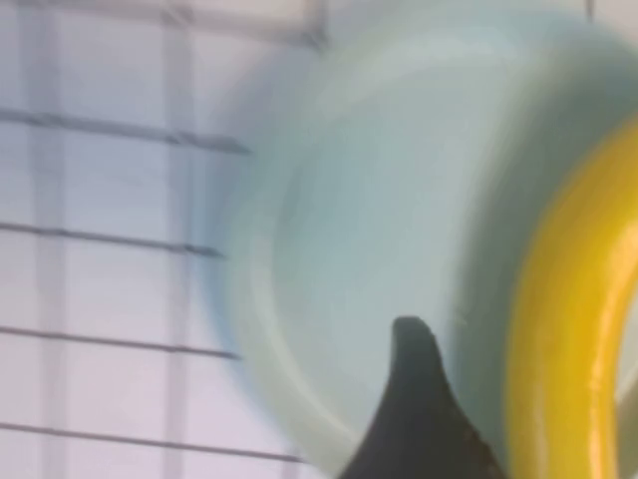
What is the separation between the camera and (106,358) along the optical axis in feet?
0.814

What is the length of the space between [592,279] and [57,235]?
20.1 centimetres

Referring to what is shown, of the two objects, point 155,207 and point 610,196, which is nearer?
point 610,196

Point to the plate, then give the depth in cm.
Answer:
(369, 200), 23.7 cm

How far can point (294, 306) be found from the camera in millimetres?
243

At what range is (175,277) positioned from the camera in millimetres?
244

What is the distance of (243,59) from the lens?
23.4cm

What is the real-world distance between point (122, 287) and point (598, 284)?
7.03 inches

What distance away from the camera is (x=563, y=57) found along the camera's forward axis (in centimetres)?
22.9

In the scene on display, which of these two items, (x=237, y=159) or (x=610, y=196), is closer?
(x=610, y=196)

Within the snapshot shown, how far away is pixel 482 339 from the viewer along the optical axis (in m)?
0.246

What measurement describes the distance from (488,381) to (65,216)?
18.3 cm

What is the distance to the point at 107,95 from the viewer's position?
23.4cm

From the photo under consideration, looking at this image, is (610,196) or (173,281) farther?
(173,281)

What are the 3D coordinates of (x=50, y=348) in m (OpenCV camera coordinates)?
(-0.108, 0.039, 0.247)

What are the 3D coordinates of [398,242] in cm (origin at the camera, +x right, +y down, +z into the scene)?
(3.2, -0.4, 24.0)

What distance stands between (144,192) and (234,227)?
3.9cm

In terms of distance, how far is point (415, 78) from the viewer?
0.759 feet
